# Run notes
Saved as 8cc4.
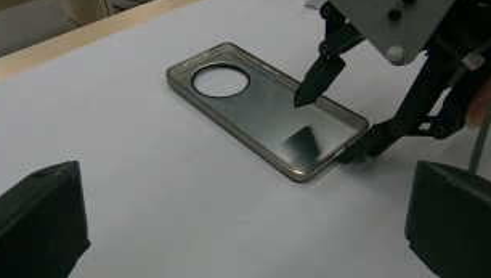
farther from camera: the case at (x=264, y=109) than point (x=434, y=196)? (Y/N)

Y

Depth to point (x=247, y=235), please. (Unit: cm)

20.7cm

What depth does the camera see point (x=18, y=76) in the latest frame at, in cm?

33.3cm

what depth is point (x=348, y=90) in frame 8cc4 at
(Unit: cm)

31.5cm

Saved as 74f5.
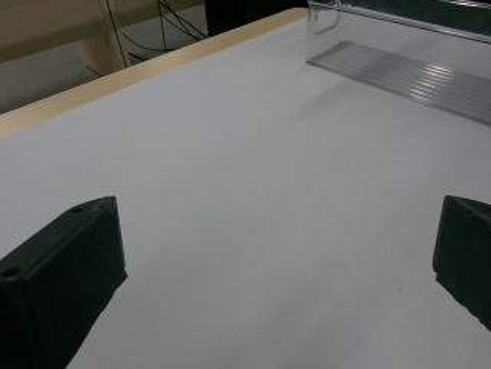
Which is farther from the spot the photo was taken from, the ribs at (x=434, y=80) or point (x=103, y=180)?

The ribs at (x=434, y=80)

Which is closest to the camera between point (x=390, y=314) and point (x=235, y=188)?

Point (x=390, y=314)

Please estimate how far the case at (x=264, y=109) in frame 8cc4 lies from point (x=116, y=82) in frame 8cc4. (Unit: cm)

14.5cm

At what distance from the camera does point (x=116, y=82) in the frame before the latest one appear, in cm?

32.6cm

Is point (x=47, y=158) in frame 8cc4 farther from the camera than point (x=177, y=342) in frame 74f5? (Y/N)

Y

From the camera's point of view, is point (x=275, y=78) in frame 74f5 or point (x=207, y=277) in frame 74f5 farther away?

Point (x=275, y=78) in frame 74f5

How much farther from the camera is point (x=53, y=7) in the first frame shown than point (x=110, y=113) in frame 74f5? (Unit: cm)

177.5cm

